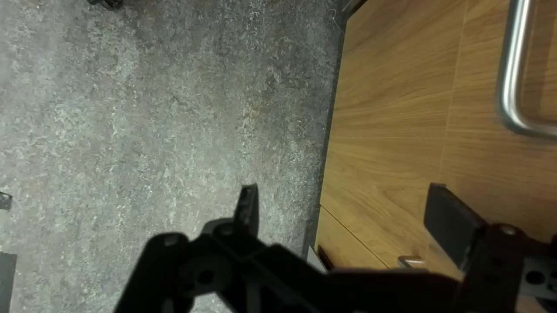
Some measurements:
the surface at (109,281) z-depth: 85.1 cm.
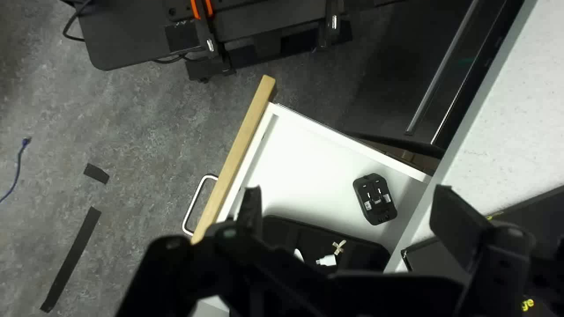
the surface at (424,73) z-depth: 61.8 cm.
